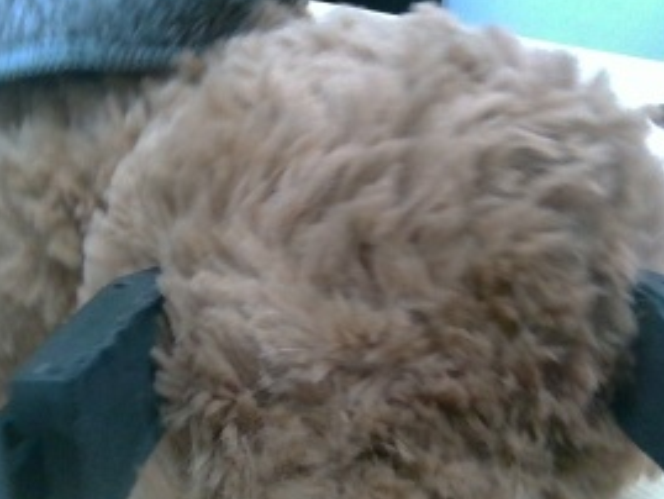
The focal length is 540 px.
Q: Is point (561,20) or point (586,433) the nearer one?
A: point (586,433)
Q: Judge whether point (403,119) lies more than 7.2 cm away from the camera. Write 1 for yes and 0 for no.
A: 1
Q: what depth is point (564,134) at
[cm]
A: approximately 8.9 cm
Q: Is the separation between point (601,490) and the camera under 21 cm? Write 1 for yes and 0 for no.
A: 1
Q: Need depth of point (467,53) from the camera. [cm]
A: approximately 9.7 cm
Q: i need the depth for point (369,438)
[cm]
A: approximately 8.1 cm
